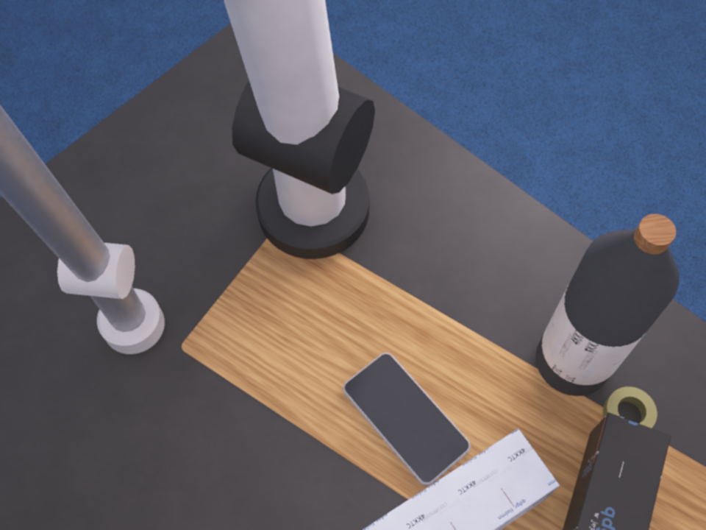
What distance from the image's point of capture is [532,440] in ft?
2.995

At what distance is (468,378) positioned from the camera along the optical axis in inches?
37.29

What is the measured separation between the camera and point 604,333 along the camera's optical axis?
775 mm

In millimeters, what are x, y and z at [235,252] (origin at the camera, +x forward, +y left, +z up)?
(1028, 149, 15)

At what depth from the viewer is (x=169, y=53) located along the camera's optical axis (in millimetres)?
2228

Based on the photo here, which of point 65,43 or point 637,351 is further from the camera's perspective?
point 65,43

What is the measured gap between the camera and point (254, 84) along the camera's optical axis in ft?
2.526

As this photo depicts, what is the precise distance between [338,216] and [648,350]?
15.92 inches

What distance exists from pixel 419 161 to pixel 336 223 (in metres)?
0.163

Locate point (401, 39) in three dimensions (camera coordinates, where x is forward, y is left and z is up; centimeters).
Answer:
(223.9, -13.5, 62.2)

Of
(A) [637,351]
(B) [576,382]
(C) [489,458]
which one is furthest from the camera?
(A) [637,351]

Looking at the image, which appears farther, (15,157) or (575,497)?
(575,497)

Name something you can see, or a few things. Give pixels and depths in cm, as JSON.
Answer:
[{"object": "phone", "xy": [407, 419], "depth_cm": 91.8}]

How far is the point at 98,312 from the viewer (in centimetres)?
95.8

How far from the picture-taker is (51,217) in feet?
2.275

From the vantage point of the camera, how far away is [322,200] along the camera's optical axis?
0.956 meters

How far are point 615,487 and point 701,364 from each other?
0.757ft

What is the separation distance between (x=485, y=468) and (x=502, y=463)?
1.9cm
